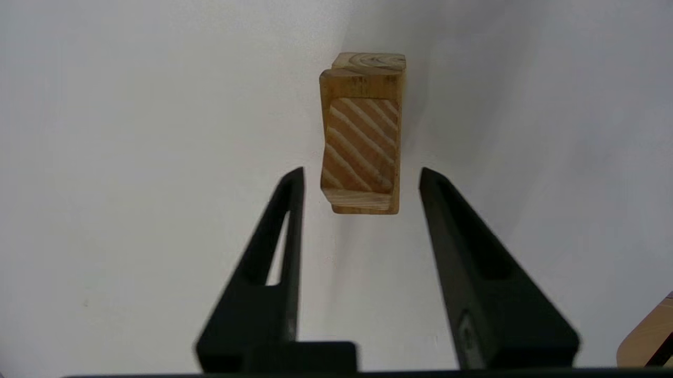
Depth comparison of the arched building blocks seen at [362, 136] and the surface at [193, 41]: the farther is the surface at [193, 41].
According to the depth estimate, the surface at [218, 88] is 172 mm from the camera.
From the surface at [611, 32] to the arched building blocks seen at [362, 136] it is 112 mm.
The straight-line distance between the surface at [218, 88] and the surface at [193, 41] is 24 mm.
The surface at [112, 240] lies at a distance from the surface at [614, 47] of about 314 mm.
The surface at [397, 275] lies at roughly 226 mm from the camera.
